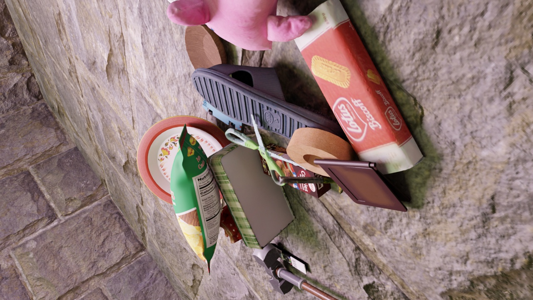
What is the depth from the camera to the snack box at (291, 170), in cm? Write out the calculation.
Edge pixels: (260, 157), (328, 191)
True size parallel to the image plane: about 13.3 cm
Size in pixels = sqrt((328 - 260)^2 + (191 - 157)^2) = 76 px
Focal length: about 380 px
Depth = focal length * true size / size in pixels = 380 * 13.3 / 76 = 66.5 cm
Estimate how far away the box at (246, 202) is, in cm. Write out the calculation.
Edge pixels: (229, 144), (274, 238)
True size parallel to the image plane: about 20.2 cm
Size in pixels = sqrt((274 - 229)^2 + (238 - 144)^2) = 104 px
Depth = focal length * true size / size in pixels = 380 * 20.2 / 104 = 73.8 cm
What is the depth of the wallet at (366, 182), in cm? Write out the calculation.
Edge pixels: (314, 160), (407, 210)
True size parallel to the image plane: about 14.0 cm
Size in pixels = sqrt((407 - 314)^2 + (210 - 160)^2) = 106 px
Depth = focal length * true size / size in pixels = 380 * 14.0 / 106 = 50.2 cm
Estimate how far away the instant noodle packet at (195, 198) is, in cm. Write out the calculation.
Edge pixels: (184, 125), (209, 271)
True size parallel to the image plane: about 29.3 cm
Size in pixels = sqrt((209 - 184)^2 + (271 - 125)^2) = 148 px
Depth = focal length * true size / size in pixels = 380 * 29.3 / 148 = 75.2 cm
